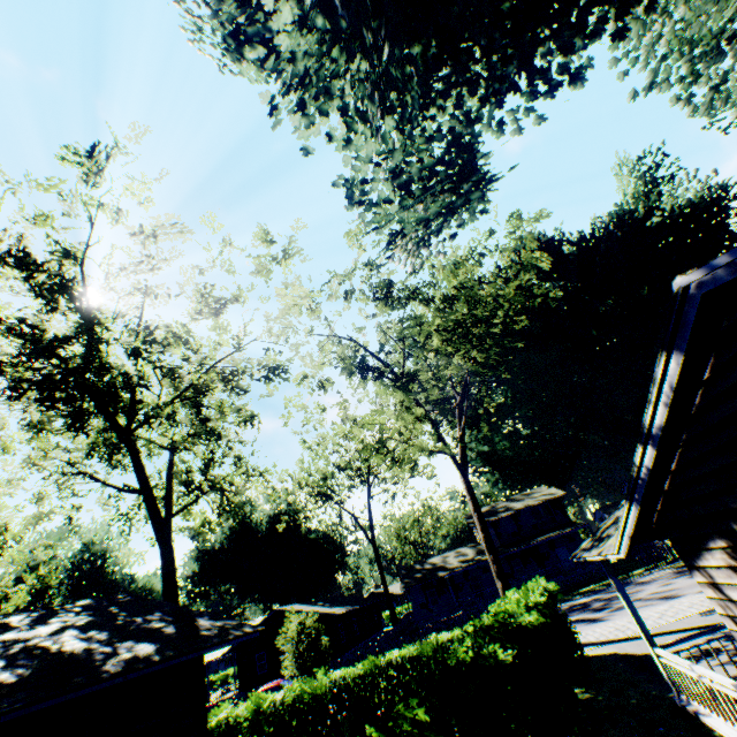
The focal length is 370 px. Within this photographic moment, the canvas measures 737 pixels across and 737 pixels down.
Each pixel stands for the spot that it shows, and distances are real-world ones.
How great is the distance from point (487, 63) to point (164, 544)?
1910 centimetres

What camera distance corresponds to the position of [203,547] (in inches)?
2431

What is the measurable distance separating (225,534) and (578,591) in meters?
52.6

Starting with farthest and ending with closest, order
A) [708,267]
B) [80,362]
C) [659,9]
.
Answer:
[80,362], [659,9], [708,267]

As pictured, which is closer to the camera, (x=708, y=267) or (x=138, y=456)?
(x=708, y=267)

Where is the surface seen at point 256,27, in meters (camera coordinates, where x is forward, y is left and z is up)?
(5.68, 1.73, 5.26)

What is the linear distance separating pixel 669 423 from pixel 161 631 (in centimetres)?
1017

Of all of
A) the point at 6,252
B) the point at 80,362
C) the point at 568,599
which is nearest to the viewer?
the point at 80,362

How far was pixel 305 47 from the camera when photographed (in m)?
5.32

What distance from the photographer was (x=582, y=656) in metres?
15.0

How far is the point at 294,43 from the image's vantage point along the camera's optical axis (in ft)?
17.6

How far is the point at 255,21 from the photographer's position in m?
5.50

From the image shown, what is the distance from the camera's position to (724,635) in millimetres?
9375

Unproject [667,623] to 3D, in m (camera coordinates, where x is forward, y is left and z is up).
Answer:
(15.34, -12.44, -10.62)

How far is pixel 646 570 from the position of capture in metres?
28.7

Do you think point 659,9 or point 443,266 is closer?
point 659,9

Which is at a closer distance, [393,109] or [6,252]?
[393,109]

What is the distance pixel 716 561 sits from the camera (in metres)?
5.59

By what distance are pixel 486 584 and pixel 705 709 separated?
36.8 m

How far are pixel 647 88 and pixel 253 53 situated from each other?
11.3 m

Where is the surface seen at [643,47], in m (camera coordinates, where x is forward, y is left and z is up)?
(10.46, -7.80, 9.10)

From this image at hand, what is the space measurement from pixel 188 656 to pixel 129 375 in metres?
11.1

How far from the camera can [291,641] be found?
66.0 feet
